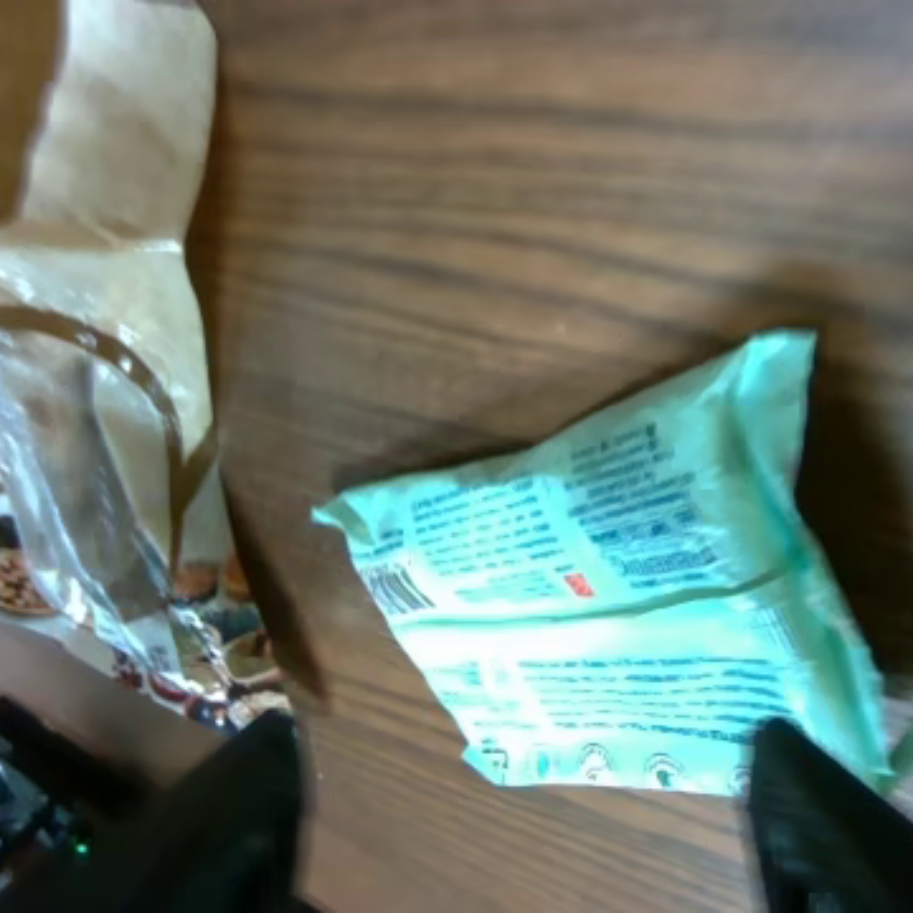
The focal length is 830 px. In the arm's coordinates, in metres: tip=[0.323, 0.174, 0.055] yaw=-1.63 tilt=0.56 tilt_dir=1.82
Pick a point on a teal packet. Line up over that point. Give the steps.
Teal packet: at (594, 569)
Spot straight below the gripper: (671, 557)
Error right in the image ≈ -0.013 m
Error up in the image ≈ -0.010 m
Image right, in the arm's axes = (cos(yaw), sin(yaw)) = (cos(-1.63), sin(-1.63)) = (-0.059, -0.998)
Image up, in the arm's axes = (-sin(yaw), cos(yaw)) = (0.998, -0.059)
Move = error right × image right + error up × image up = -0.013 × (-0.059, -0.998) + (-0.010) × (0.998, -0.059) = (-0.009, 0.014) m
Goal = tip + move = (0.323, 0.174) + (-0.009, 0.014) = (0.314, 0.188) m
Length of the move = √((-0.009)² + 0.014²) = 0.017 m
Already lined up (within 0.02 m)? 0.017 < 0.02, so yes
